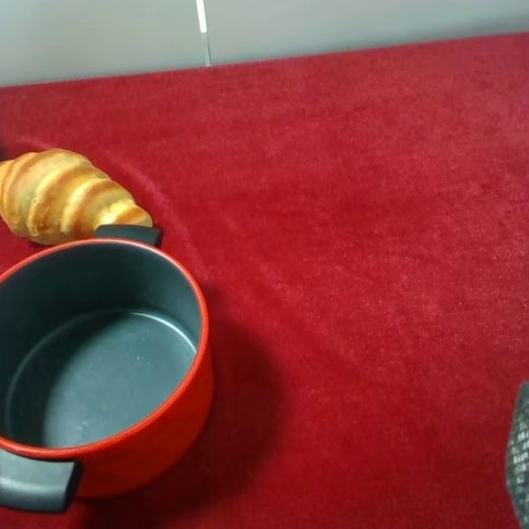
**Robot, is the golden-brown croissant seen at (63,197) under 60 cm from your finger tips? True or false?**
True

